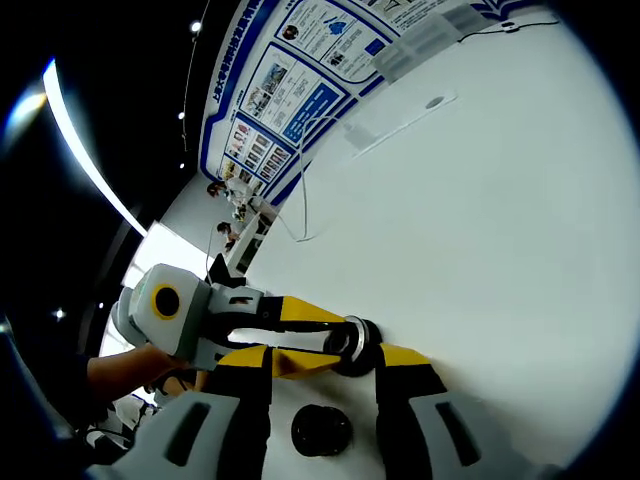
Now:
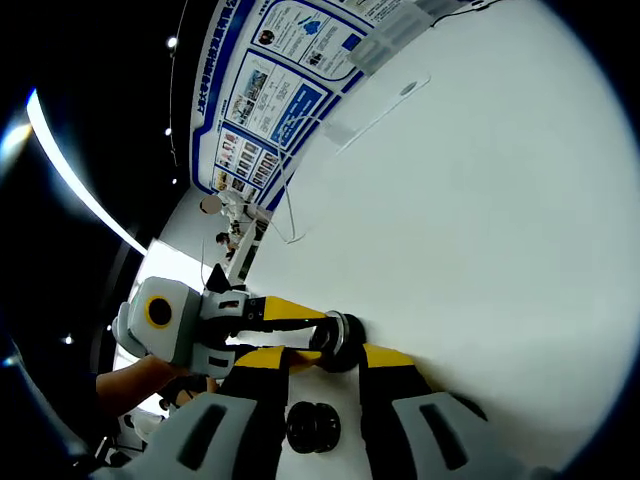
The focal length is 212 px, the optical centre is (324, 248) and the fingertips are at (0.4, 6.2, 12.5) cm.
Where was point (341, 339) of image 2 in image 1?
[361, 345]
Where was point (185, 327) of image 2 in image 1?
[192, 320]
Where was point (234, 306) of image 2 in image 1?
[245, 302]
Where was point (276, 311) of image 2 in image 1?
[294, 312]
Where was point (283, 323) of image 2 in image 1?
[300, 324]
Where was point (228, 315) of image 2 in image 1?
[240, 311]
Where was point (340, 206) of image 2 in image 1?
[357, 212]
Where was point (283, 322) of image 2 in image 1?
[301, 324]
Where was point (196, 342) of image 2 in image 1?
[202, 336]
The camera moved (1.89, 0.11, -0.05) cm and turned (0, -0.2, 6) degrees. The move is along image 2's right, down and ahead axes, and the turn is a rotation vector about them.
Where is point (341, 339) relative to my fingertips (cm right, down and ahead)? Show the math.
Match in image 1: (361, 345)
Lens distortion: small
With the camera's turn undone = (361, 345) rotated by (0, 0.2, -6) degrees = (372, 341)
Shift in x = 372 - 341 = 31 px
Pixels from centre = 372 - 324 = 48 px
Depth = (focal length * move right - pixels from centre * move ahead) / shift = (212 * 1.89 - 48 * (-0.05)) / 31 = (400.68 - (-2.4)) / 31 = 403.08 / 31 = 13.0 cm
Right of the camera ~ 1.1 cm
Down from the camera ~ 6.0 cm
From the fingertips = (right, down, depth) - fingertips = (1.1, 6.0, 13.0) - (0.4, 6.2, 12.5) = (0.7, -0.2, 0.5) cm
Would the fingertips close on that exact spot? yes
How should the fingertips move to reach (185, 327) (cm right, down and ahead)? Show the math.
Match in image 1: (192, 320)
Lens distortion: too large to triangulate
Depth ~ 13.9 cm
Right of the camera ~ -11.4 cm
Down from the camera ~ 6.6 cm
From the fingertips = (right, down, depth) - fingertips = (-11.4, 6.6, 13.9) - (0.4, 6.2, 12.5) = (-11.8, 0.4, 1.4) cm
Would the fingertips close on that exact spot? no
